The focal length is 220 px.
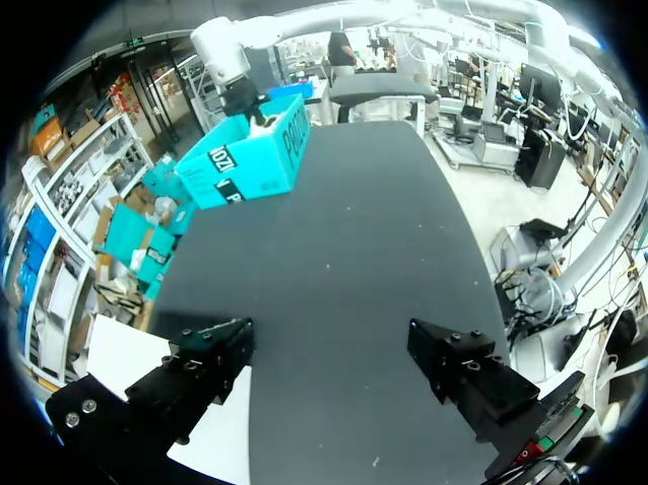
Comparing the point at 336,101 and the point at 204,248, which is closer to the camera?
the point at 204,248

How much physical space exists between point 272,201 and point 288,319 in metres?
0.29

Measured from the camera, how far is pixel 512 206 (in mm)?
1210

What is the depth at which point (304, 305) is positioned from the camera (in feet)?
1.04

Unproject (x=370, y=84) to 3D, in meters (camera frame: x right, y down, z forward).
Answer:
(0.331, -1.176, 1.252)

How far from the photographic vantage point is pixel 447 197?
0.40 m

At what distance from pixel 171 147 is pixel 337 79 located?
8.035 feet

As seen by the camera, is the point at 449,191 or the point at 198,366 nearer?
the point at 198,366

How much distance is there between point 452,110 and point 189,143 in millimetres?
3981

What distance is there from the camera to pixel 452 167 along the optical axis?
5.159ft

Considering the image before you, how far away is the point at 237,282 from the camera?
36.7 cm

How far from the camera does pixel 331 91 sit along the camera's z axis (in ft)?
3.95

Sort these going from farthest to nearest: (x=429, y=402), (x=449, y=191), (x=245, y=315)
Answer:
(x=449, y=191) > (x=245, y=315) > (x=429, y=402)

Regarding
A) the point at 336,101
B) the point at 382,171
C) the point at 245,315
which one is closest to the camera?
the point at 245,315

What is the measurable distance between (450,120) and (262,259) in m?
3.02

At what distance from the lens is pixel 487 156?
138.0 cm

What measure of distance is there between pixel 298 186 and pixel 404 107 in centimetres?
241.3

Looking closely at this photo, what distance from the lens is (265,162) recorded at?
43.2cm

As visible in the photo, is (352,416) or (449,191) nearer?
(352,416)

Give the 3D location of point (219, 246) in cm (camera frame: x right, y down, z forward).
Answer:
(-22.9, 0.7, 43.5)

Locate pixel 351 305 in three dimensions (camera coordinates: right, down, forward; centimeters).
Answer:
(4.1, 9.3, 30.3)

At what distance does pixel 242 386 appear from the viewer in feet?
0.80

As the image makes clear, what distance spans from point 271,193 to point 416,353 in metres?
0.48
